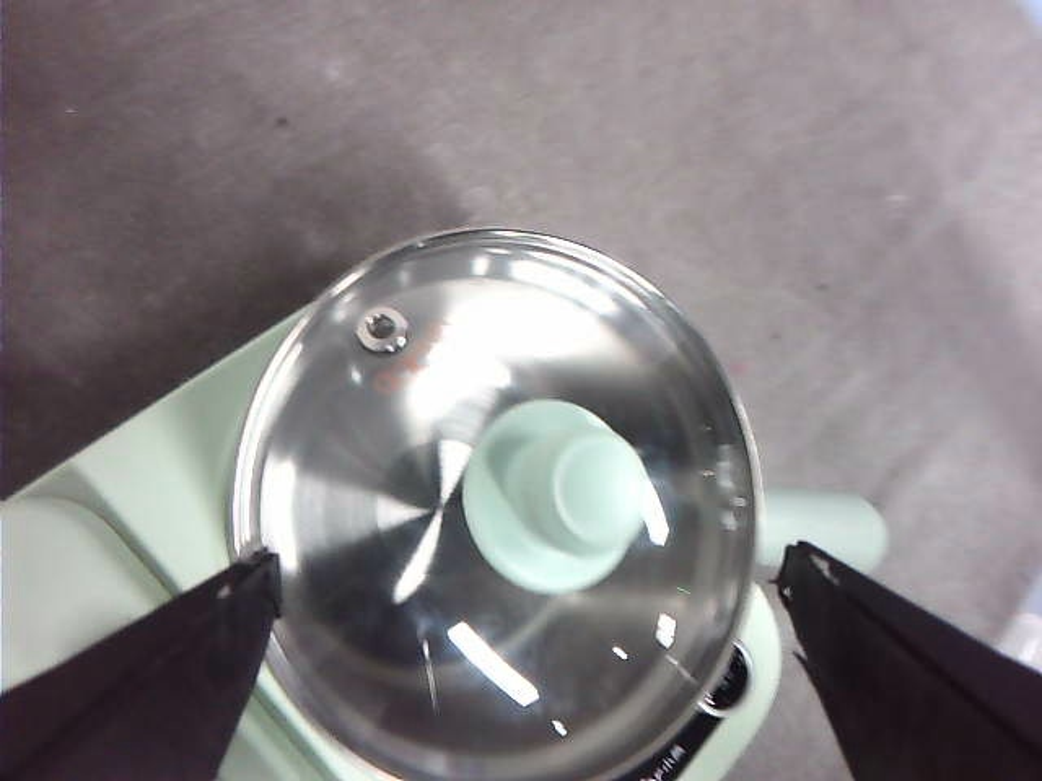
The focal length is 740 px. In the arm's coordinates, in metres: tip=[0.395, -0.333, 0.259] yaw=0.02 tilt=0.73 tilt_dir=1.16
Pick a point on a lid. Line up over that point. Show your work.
Lid: at (497, 505)
Spot straight below the gripper: (433, 584)
Offset right in the picture: about 0.011 m
Offset up in the picture: about 0.019 m
Picture right, in the arm's axes = (cos(yaw), sin(yaw)) = (cos(0.02), sin(0.02)) = (1.000, 0.020)
Picture up, in the arm's axes = (-sin(yaw), cos(yaw)) = (-0.020, 1.000)
Move = offset right * picture right + offset up * picture up = 0.011 * (1.000, 0.020) + 0.019 * (-0.020, 1.000) = (0.011, 0.019) m
Target = tip + move = (0.395, -0.333) + (0.011, 0.019) = (0.406, -0.314) m
Distance to move = sqrt(0.011^2 + 0.019^2) = 0.022 m
Lined up to begin with (within 0.02 m)? 0.022 >= 0.02, so no
